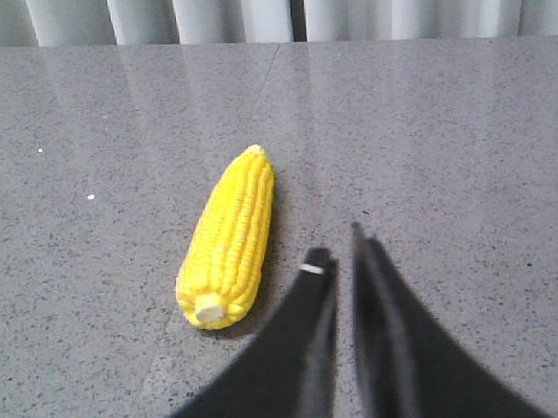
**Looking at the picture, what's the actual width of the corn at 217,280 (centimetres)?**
About 4.7 centimeters.

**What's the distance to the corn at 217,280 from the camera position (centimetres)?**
The corn at 217,280 sits about 35.1 centimeters away.

